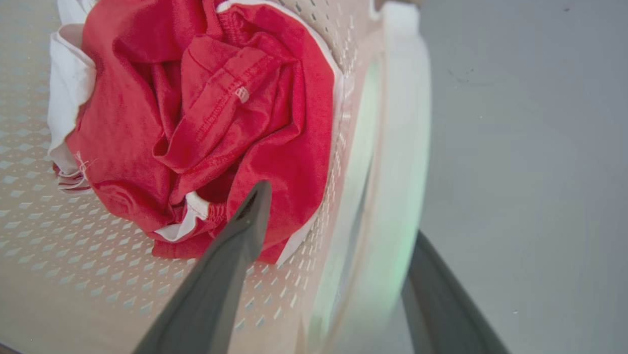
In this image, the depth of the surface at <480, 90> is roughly 199 mm.
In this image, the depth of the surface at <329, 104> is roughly 175 mm.
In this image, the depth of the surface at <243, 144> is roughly 174 mm.
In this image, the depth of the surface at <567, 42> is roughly 182 mm.
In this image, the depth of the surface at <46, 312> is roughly 143 mm.
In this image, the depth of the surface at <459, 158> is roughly 213 mm.
